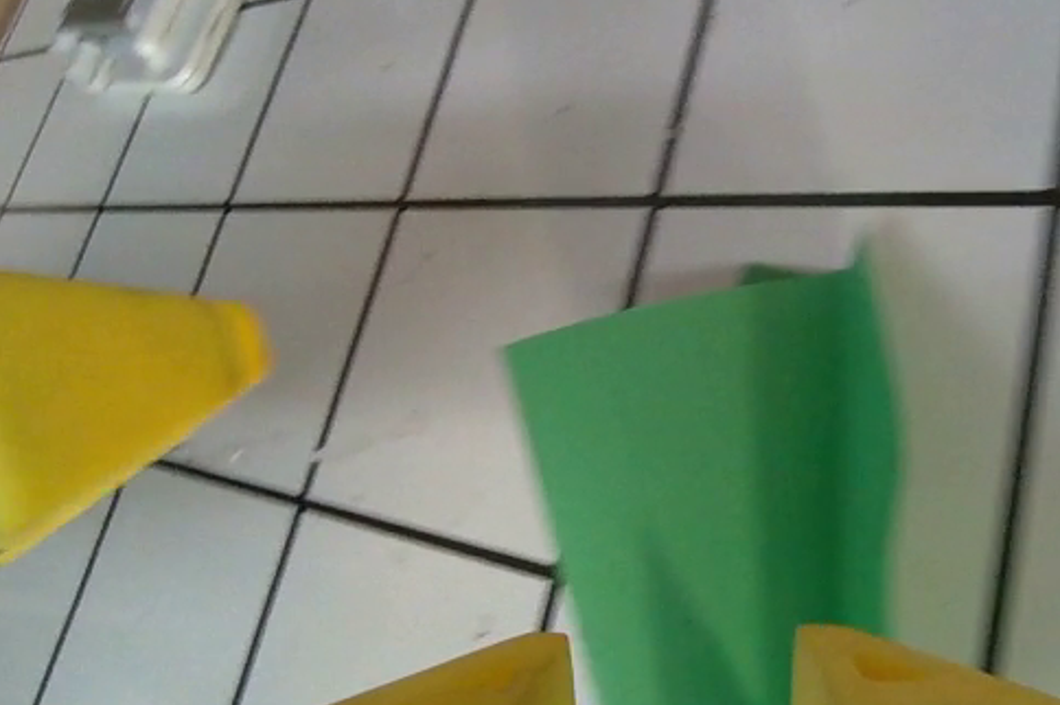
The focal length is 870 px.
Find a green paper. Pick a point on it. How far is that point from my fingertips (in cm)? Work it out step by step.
Where the fingertips would meet: pixel (679, 676), depth ≈ 9.3 cm
Green paper: pixel (712, 434), depth ≈ 17.0 cm
Ahead = object depth − fingertip depth = 17.0 − 9.3 = 7.7 cm
Right of the fingertips ≈ 0.8 cm
Down from the fingertips ≈ -1.9 cm
Distance = √(ahead² + right² + down²) = √(7.7² + 0.8² + (-1.9)²) = 8.0 cm
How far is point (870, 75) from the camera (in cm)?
21.3
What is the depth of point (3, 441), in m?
0.098
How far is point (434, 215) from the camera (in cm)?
27.6
